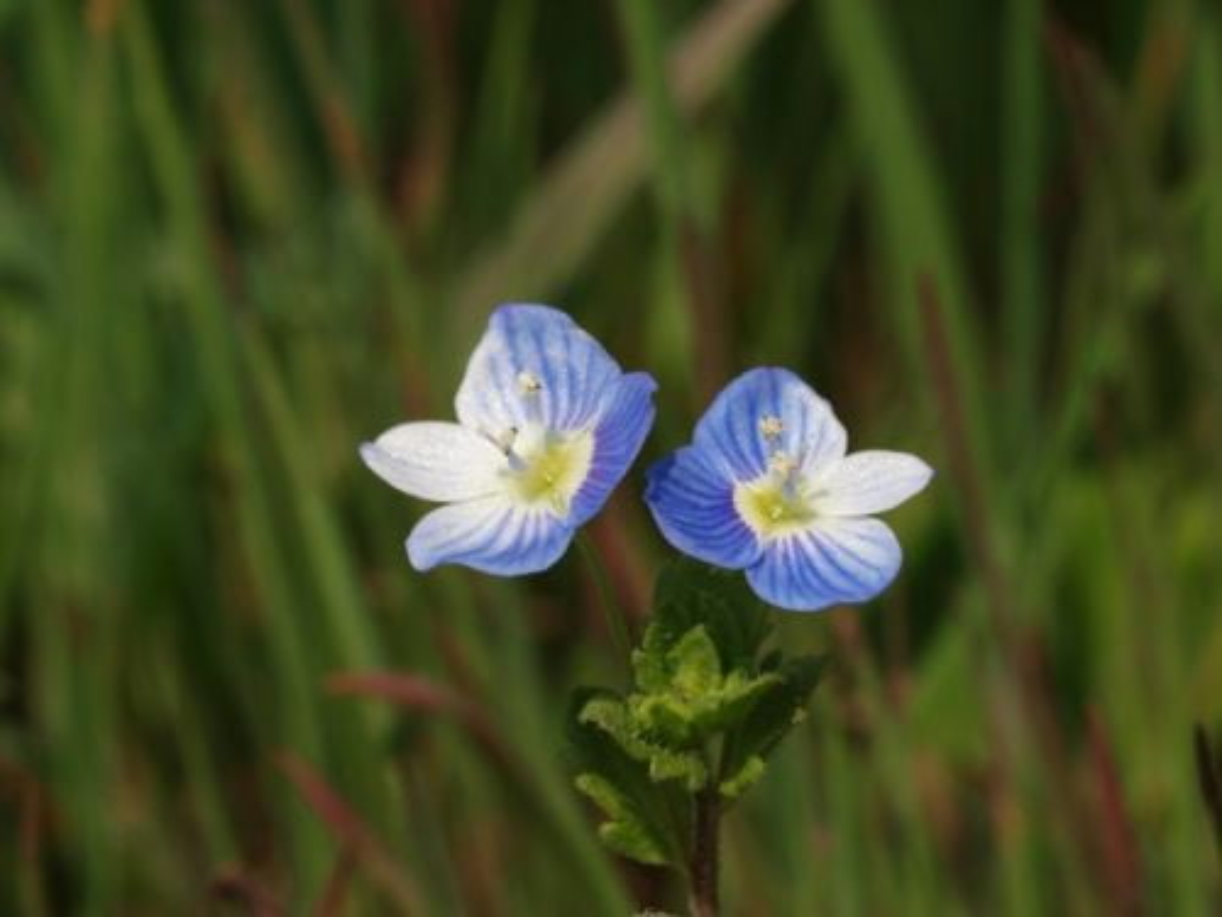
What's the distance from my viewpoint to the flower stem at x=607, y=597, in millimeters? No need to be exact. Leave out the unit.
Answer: 142
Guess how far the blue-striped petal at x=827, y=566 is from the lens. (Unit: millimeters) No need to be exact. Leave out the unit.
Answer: 138
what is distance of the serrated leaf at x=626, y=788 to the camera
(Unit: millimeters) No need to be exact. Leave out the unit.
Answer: 145
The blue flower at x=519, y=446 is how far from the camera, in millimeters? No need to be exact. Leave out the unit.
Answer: 148
